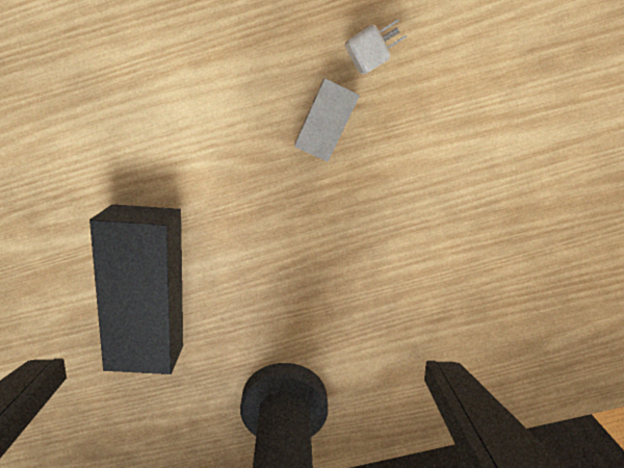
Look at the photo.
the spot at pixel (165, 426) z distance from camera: 44.7 cm.
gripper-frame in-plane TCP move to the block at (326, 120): Right: 3.7 cm / up: 4.9 cm.
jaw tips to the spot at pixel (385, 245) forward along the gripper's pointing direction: 27.6 cm.
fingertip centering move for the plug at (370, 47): Right: 6.9 cm / up: 10.2 cm.
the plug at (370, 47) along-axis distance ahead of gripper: 23.9 cm.
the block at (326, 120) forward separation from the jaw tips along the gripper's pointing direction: 24.7 cm.
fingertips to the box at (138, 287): 27.6 cm.
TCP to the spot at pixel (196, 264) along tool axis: 27.8 cm.
